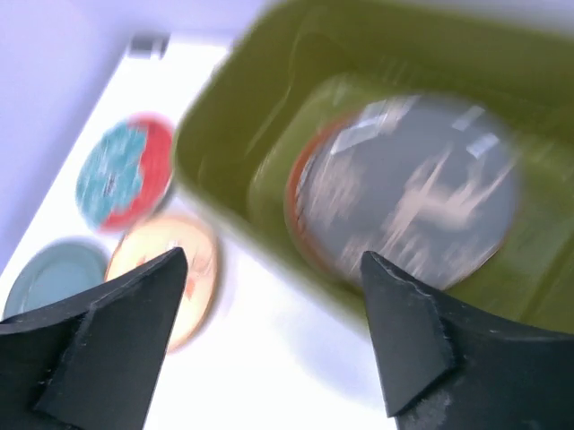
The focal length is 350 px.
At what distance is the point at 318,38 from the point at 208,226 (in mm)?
295

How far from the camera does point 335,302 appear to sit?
26.1 cm

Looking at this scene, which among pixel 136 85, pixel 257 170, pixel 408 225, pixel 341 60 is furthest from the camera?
pixel 136 85

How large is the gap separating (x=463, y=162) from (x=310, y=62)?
0.235 meters

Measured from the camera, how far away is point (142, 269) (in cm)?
11.9

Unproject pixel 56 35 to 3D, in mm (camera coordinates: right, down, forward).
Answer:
(-446, -357, 670)

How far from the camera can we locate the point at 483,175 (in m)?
0.313

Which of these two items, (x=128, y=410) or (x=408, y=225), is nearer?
(x=128, y=410)

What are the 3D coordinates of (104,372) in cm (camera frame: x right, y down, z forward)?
(-4.4, 3.7, 8.4)

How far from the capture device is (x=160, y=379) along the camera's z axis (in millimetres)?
470

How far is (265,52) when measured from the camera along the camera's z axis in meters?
0.405

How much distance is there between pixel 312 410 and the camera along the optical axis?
0.390 m

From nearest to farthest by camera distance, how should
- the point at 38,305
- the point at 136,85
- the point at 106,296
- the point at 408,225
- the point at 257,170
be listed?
the point at 106,296 → the point at 408,225 → the point at 257,170 → the point at 38,305 → the point at 136,85

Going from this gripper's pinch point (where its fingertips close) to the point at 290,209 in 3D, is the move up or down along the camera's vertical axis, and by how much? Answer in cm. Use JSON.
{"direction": "up", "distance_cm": 2.9}

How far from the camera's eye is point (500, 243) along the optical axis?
29.0 cm

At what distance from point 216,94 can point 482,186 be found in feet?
0.937

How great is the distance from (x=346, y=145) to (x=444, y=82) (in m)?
0.129

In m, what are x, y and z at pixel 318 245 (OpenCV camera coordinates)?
(0.033, 0.025, 0.363)

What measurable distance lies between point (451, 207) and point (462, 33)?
15.9cm

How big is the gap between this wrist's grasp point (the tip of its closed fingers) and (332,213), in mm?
223

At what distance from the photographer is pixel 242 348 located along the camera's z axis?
0.443 meters

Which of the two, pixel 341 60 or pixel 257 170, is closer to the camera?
pixel 341 60

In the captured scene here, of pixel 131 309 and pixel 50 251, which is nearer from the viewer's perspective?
pixel 131 309

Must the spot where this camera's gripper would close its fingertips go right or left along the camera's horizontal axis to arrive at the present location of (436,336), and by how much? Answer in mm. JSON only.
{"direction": "right", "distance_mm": 38}

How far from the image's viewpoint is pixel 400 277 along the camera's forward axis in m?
0.111

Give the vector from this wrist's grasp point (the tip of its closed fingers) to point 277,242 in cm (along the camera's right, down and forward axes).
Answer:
(-0.6, 1.1, 29.3)

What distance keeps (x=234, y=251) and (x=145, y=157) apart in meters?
0.256
